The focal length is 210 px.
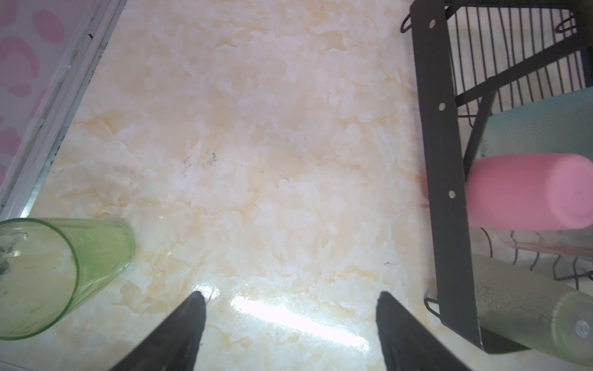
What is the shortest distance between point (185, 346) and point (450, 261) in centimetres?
27.6

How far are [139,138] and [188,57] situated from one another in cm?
11.4

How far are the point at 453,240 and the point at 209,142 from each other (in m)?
0.306

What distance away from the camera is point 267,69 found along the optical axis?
0.278m

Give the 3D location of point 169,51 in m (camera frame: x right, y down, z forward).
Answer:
(-0.153, -0.160, 0.264)

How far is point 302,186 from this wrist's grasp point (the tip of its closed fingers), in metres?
0.186

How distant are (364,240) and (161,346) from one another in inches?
10.12

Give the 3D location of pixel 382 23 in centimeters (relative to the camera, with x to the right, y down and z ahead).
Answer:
(13.6, -22.0, 30.2)

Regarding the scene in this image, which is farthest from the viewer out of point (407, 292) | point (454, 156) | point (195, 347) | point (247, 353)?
point (407, 292)

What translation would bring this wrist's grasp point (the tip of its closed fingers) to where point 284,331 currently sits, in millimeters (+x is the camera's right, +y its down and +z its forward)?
(-6, 121, 164)

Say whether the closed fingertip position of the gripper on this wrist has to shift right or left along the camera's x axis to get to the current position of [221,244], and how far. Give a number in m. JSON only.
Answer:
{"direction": "left", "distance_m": 0.085}

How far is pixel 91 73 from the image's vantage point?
253mm

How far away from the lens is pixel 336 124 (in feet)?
0.933

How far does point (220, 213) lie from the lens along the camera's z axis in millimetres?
259

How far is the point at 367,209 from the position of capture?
0.282 m

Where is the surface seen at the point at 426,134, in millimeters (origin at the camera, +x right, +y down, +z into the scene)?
(176, -61, 265)

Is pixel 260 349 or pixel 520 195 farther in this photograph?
pixel 260 349

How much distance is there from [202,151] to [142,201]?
0.089 m

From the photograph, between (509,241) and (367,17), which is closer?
(509,241)

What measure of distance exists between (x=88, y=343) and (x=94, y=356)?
15 mm

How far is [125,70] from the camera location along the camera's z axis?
0.257 meters

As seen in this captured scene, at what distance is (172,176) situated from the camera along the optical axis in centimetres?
25.5

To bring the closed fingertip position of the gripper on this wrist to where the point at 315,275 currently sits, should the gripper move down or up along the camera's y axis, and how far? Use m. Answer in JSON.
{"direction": "down", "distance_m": 0.059}

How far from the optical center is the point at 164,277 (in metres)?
0.247

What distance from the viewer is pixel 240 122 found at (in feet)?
0.883

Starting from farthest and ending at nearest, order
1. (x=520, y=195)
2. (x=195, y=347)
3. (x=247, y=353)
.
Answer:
1. (x=247, y=353)
2. (x=520, y=195)
3. (x=195, y=347)
